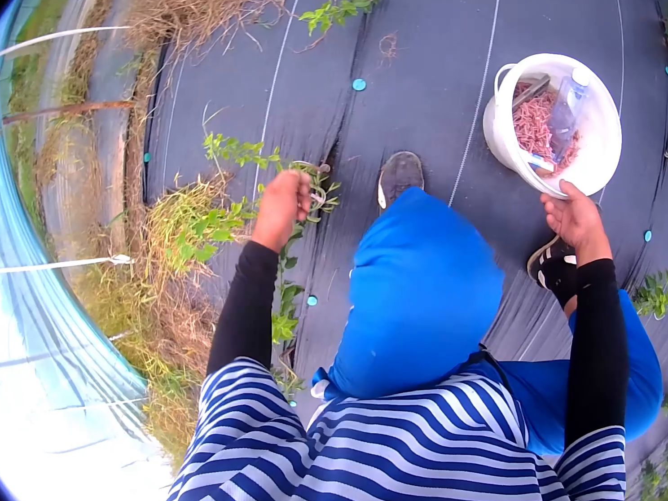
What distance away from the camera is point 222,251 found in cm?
81.3

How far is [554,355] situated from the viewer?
1.811 feet

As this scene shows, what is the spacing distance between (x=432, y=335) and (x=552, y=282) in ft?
1.543

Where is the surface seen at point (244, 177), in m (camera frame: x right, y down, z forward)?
(-0.237, -0.191, 0.686)

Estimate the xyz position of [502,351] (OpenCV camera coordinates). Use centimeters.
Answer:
(48.1, 29.1, 64.6)

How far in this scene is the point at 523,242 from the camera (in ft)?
1.856

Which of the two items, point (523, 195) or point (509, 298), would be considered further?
point (509, 298)

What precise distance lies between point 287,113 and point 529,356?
92.8cm

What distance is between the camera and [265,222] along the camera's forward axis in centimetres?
37.0

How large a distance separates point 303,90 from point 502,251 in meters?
0.626

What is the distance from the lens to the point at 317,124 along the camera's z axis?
60.3 centimetres

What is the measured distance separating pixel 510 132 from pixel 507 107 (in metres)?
0.039

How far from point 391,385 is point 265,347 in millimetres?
187

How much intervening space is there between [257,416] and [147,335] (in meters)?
1.150

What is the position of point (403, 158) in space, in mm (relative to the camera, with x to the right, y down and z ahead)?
(151, -201, 566)

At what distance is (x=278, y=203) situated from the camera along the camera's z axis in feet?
1.235

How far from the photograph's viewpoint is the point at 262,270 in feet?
1.208

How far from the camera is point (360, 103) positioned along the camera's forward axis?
1.860ft

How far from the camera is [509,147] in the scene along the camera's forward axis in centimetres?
35.0
